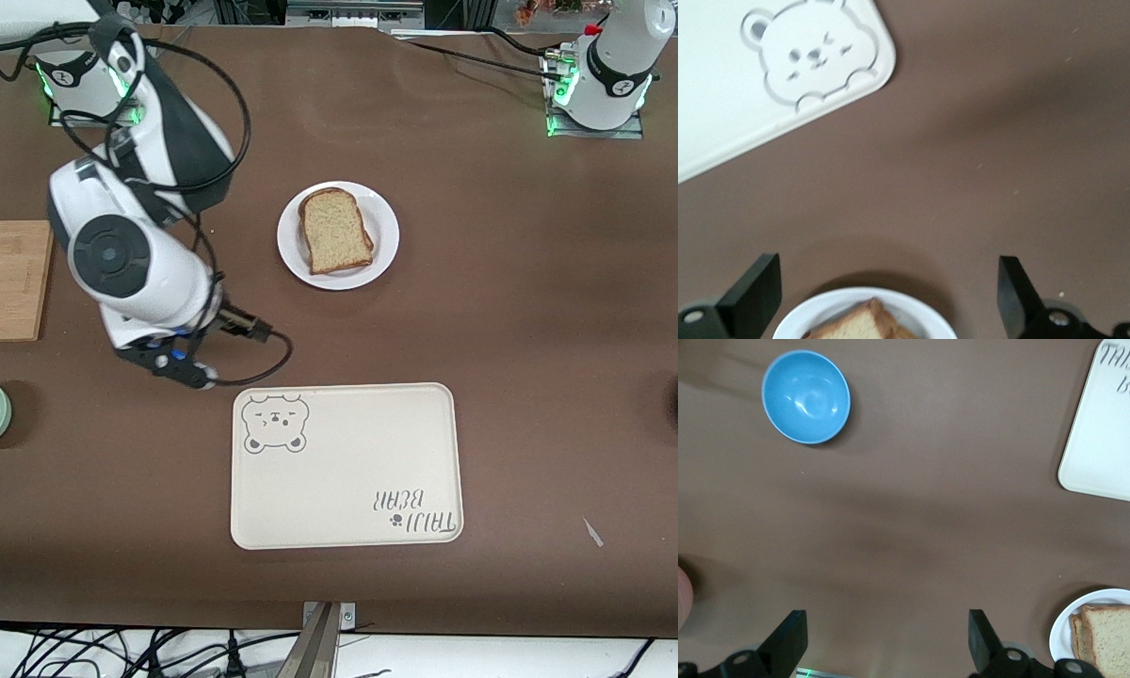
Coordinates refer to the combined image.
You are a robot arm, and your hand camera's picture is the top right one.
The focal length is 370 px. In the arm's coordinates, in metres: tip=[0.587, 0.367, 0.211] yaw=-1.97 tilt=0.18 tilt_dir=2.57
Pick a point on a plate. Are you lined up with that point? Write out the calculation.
Plate: at (800, 331)
Where the gripper would land: (910, 128)
Gap right in the picture ~ -0.133 m
Gap up in the picture ~ -0.242 m
Picture right, in the arm's axes = (cos(yaw), sin(yaw)) = (cos(-1.97), sin(-1.97)) = (-0.389, -0.921)
Picture up, in the arm's axes = (-sin(yaw), cos(yaw)) = (0.921, -0.389)
Move = gap right * picture right + gap up * picture up = -0.133 * (-0.389, -0.921) + (-0.242) * (0.921, -0.389) = (-0.171, 0.217) m
Target = tip + move = (0.587, 0.367) + (-0.171, 0.217) = (0.416, 0.584) m
Distance to move = sqrt((-0.171)**2 + 0.217**2) = 0.276 m
Lined up (within 0.02 m)? 0.276 >= 0.02, so no
